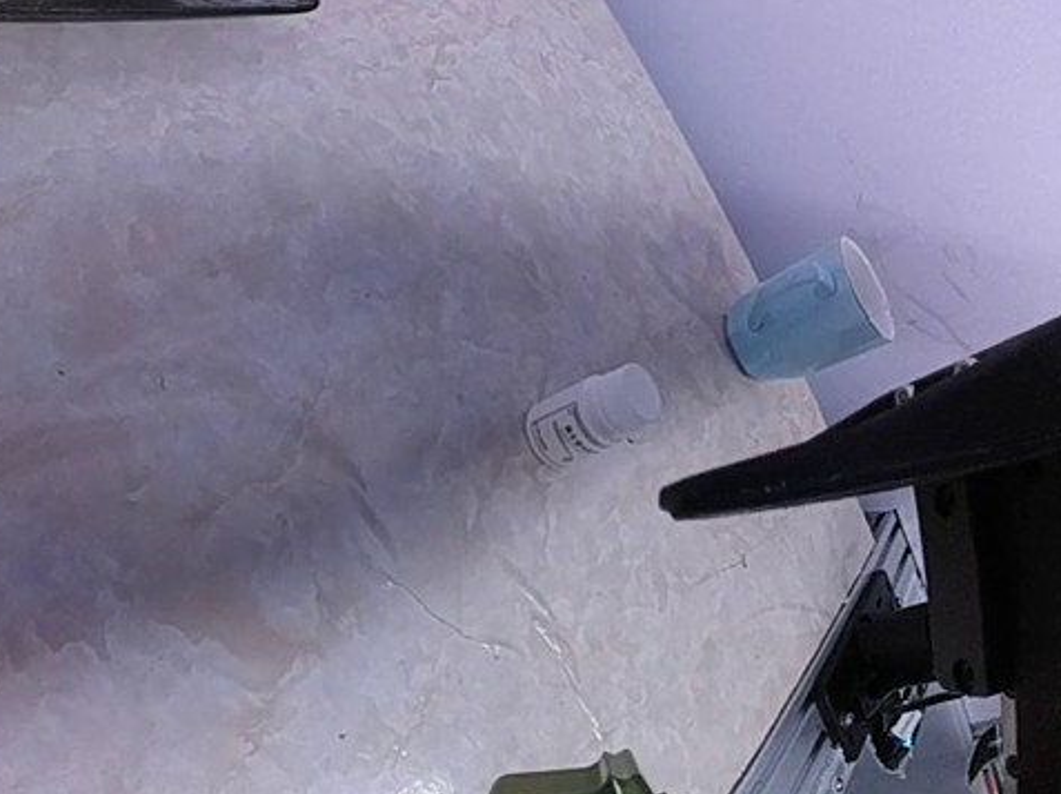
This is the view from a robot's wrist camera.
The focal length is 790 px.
Q1. Which horizontal direction in the frame leads the white bottle to the pale blue ceramic mug?
A1. right

Q2. is the white bottle less than 7.1 cm across
Answer yes or no.
A2. yes

Q3. The pale blue ceramic mug is the target. Does the white bottle need to go farther from the camera or closer to it to reach it? Answer with one word.
A3. farther

